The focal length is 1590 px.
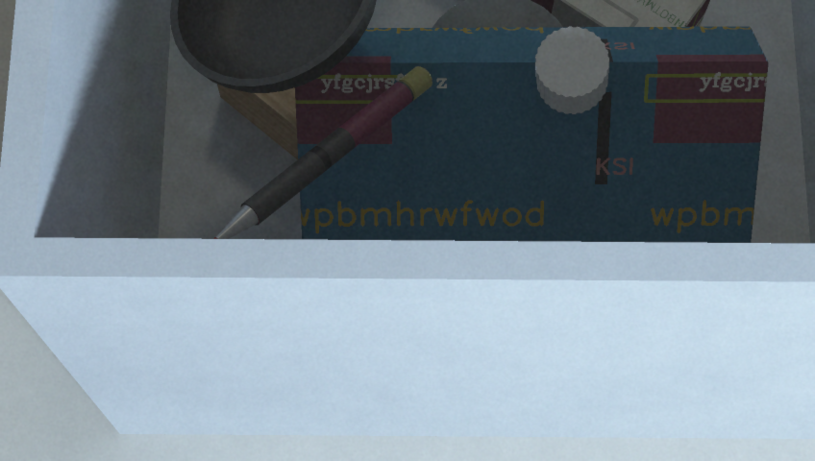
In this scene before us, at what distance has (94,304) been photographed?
1.544 ft

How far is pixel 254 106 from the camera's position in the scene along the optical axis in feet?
2.194

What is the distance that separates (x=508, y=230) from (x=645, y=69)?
3.26 inches

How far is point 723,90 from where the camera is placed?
23.25 inches

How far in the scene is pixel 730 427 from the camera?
63.3 cm

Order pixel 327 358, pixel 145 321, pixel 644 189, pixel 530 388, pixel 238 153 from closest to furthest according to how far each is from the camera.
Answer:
pixel 145 321
pixel 327 358
pixel 530 388
pixel 644 189
pixel 238 153

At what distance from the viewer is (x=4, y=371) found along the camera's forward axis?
660 millimetres

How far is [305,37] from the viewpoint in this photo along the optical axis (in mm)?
588

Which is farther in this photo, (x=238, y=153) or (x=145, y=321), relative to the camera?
(x=238, y=153)

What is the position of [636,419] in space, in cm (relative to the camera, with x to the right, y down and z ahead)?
(8.9, 7.3, 61.8)

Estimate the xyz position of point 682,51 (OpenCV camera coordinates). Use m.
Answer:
(0.103, -0.067, 0.595)

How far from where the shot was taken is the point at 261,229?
2.222 ft

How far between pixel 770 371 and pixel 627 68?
0.124 m

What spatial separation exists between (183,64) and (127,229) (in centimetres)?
12.6

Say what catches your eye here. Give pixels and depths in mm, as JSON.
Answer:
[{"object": "cap", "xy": [572, 70], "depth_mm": 562}, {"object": "box", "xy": [533, 155], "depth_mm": 604}]

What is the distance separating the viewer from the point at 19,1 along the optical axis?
47.1 centimetres

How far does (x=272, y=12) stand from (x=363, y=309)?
167mm

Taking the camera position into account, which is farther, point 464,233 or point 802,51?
point 802,51
